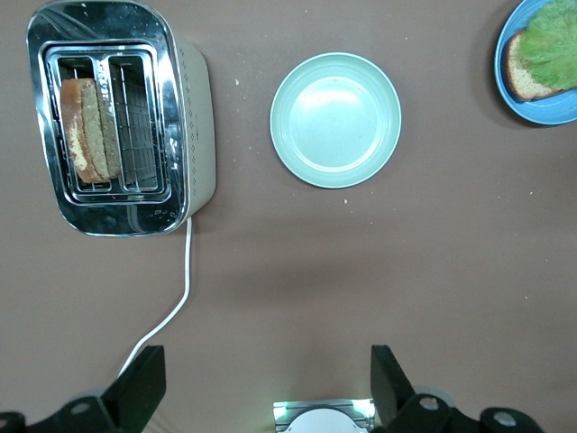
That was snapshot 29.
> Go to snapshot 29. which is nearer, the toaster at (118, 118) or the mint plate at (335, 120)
the toaster
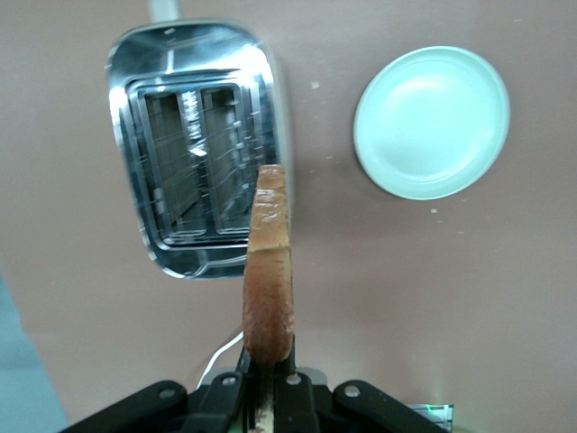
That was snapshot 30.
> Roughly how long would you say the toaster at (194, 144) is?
24.0 centimetres
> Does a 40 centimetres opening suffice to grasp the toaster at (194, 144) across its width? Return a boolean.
true
